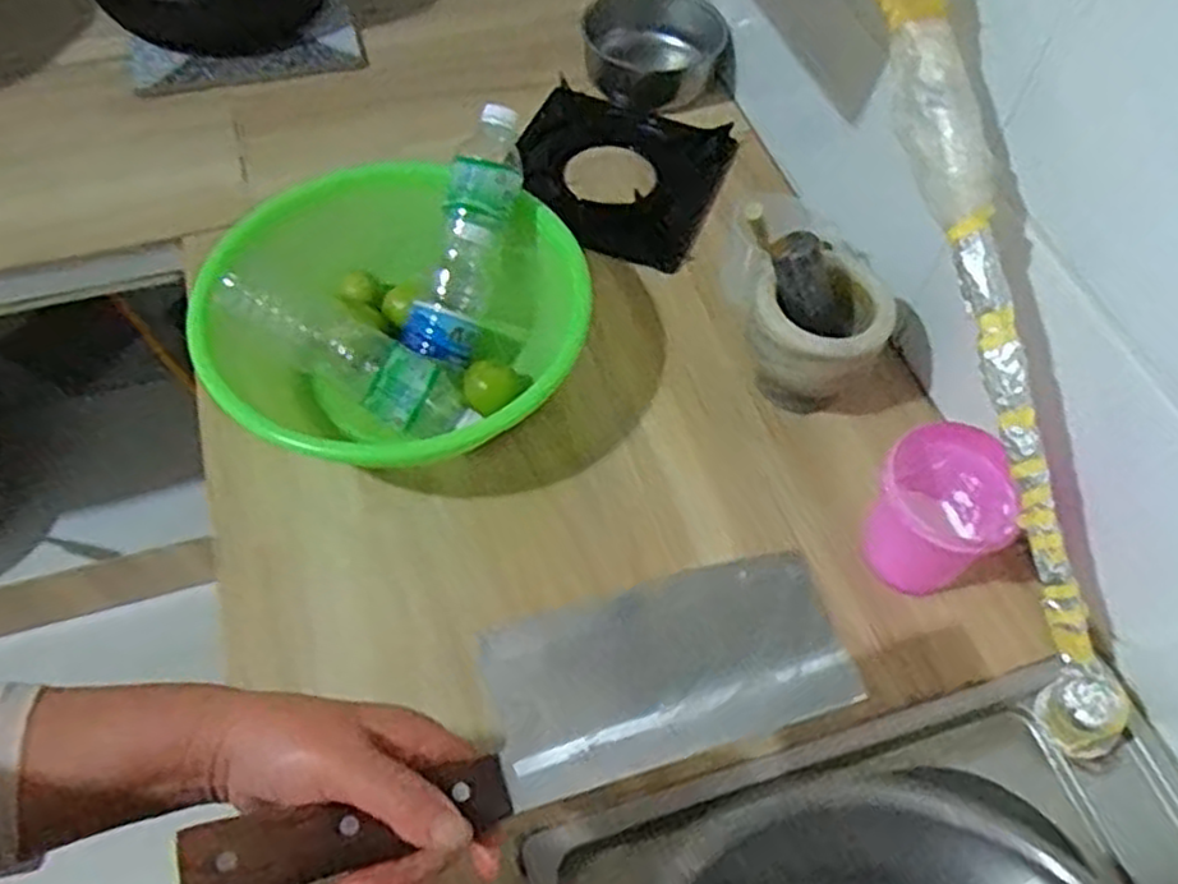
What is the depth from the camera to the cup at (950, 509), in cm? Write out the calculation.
Edge pixels: (937, 421), (937, 591)
Physical span parallel to the image plane: about 12.4 cm
Apparent span = 591 - 421 = 170 px
Focal length: about 890 px
Depth = focal length * physical span / apparent span = 890 * 12.4 / 170 = 64.9 cm
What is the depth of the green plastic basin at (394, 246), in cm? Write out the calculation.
Edge pixels: (187, 314), (592, 314)
Physical span parallel to the image plane: about 32.5 cm
Apparent span = 592 - 187 = 405 px
Depth = focal length * physical span / apparent span = 890 * 32.5 / 405 = 71.4 cm
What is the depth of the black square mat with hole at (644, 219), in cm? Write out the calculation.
Edge pixels: (517, 143), (715, 200)
Physical span parallel to the image plane: about 20.8 cm
Apparent span = sqrt((715 - 517)^2 + (200 - 143)^2) = 206 px
Depth = focal length * physical span / apparent span = 890 * 20.8 / 206 = 89.9 cm
